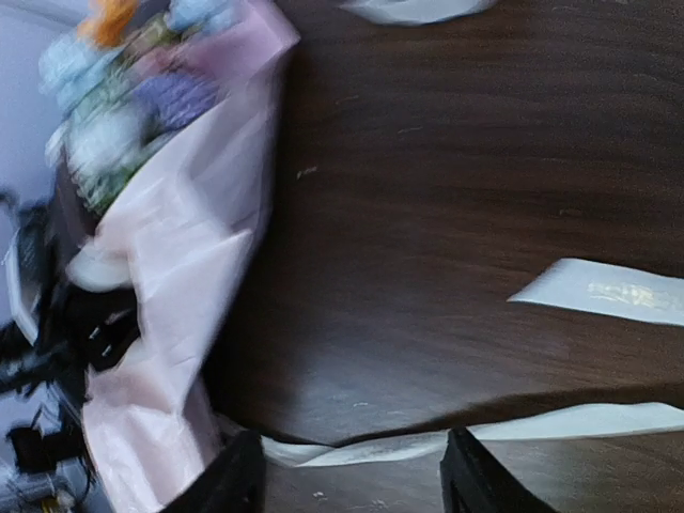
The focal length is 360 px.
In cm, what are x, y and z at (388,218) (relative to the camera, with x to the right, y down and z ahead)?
(2.3, -2.0, 20.1)

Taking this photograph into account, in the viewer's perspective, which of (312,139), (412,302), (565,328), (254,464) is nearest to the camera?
(254,464)

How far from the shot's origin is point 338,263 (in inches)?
8.50

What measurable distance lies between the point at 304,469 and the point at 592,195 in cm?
25.4

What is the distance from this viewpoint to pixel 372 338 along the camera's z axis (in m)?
0.206

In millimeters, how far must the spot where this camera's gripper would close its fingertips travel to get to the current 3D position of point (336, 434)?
140

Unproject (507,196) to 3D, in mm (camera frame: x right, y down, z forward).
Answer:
(81, -30, 171)

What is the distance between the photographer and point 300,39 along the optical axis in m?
0.230

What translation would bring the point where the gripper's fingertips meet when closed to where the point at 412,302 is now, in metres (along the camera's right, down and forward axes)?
(0.034, -0.028, 0.103)

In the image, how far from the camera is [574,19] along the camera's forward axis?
14.7 cm

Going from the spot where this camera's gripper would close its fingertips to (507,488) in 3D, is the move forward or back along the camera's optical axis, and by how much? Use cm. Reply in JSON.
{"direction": "back", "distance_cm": 3.3}

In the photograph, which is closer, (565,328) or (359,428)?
(565,328)

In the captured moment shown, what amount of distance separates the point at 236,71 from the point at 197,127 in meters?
0.105

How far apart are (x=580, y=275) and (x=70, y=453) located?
71.1cm

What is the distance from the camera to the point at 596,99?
0.478ft

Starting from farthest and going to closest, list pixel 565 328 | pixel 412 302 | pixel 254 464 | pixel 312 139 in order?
pixel 312 139 > pixel 412 302 > pixel 565 328 > pixel 254 464

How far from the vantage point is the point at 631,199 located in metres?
0.140

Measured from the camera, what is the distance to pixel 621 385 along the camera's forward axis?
141 mm

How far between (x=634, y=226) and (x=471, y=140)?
3.82 inches

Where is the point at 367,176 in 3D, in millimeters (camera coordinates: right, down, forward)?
(11, -45, 207)

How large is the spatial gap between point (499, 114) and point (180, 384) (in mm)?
240

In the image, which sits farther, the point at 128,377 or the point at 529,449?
the point at 128,377

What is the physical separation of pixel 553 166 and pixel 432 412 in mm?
148

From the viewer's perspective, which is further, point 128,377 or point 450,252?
point 128,377

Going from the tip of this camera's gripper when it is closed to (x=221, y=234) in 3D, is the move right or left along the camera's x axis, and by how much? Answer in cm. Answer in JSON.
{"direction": "left", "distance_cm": 6.9}

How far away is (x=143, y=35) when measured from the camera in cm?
24.2

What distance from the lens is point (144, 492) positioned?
232 millimetres
